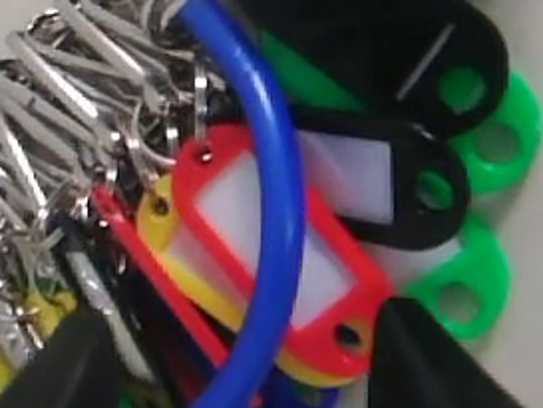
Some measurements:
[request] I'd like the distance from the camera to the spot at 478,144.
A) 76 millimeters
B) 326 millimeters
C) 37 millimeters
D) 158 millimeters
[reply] D
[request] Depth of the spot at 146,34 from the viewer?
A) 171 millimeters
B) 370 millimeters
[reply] A
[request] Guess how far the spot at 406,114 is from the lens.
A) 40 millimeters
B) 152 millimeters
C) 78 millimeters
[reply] B
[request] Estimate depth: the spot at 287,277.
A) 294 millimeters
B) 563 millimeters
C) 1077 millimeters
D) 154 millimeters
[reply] D
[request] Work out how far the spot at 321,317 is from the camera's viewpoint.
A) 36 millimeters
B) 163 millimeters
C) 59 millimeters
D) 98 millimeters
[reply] B
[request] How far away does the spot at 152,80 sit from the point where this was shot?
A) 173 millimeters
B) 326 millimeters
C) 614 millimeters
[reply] A
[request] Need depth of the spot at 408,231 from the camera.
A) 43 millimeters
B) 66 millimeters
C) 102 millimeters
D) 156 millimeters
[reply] D
